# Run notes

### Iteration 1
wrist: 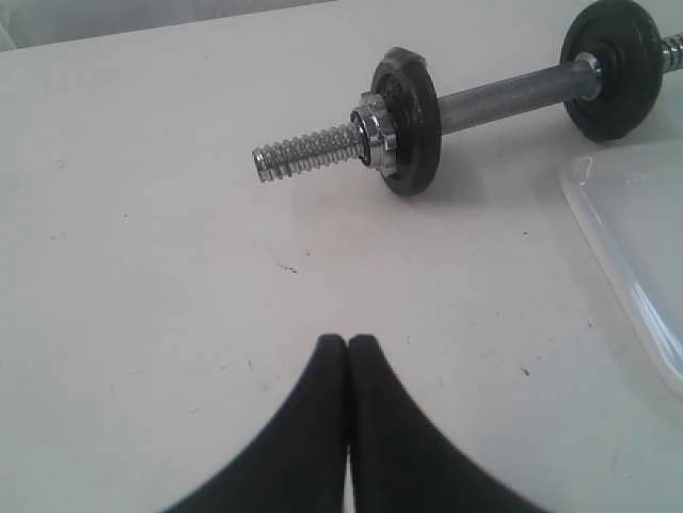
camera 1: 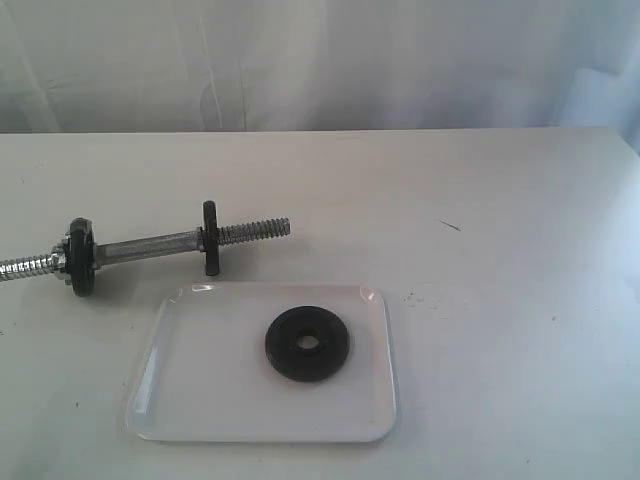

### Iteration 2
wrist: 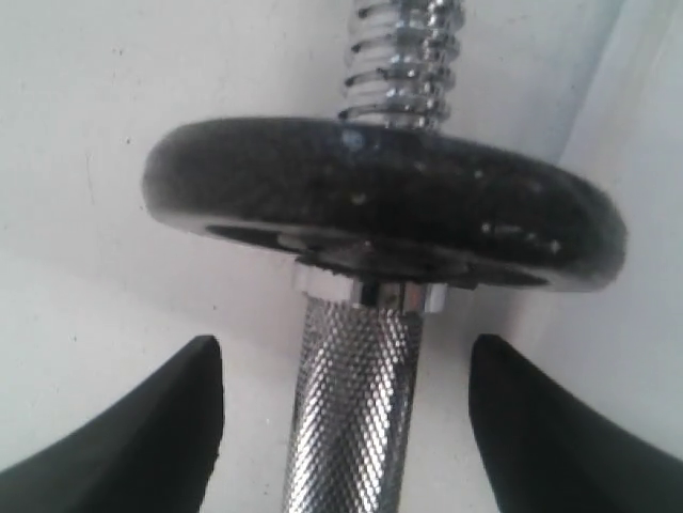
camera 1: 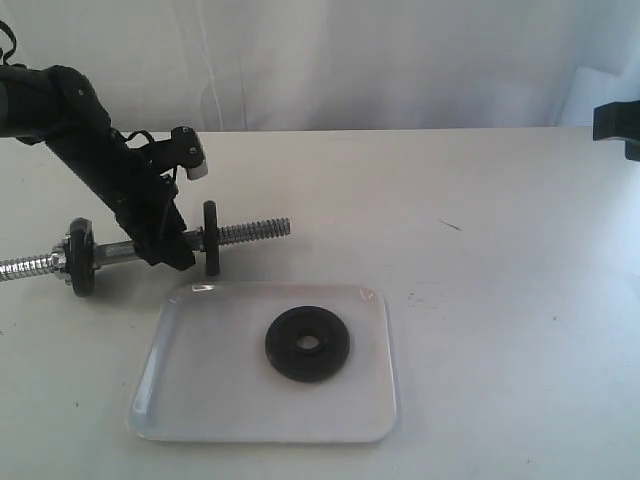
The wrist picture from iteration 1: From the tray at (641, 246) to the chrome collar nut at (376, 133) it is 167 millimeters.
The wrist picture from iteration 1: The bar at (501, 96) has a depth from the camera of 348 millimeters.
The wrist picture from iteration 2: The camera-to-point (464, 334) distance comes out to 163 millimeters.
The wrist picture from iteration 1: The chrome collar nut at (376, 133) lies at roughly 326 millimeters from the camera.
